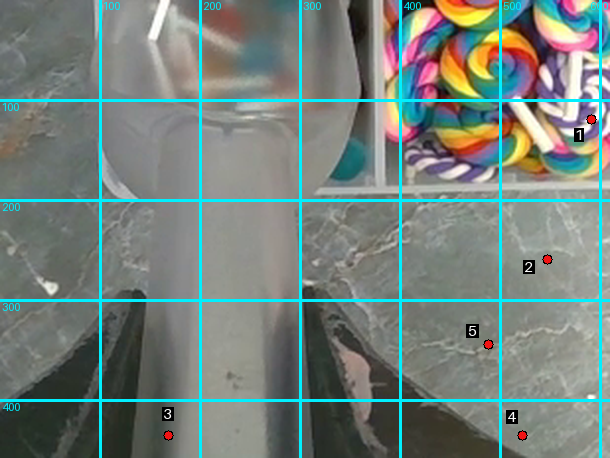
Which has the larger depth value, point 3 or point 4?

Of point 3 and point 4, the more remote from the camera is point 4.

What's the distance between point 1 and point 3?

As the crow flies, point 1 to point 3 is 162 mm.

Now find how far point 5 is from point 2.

Point 2 and point 5 are 32 mm apart.

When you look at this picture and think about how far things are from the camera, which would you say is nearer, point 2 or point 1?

Depth-wise, of point 2 and point 1, the nearer is point 1.

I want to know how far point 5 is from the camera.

In camera coordinates, point 5 has a depth of 277 mm.

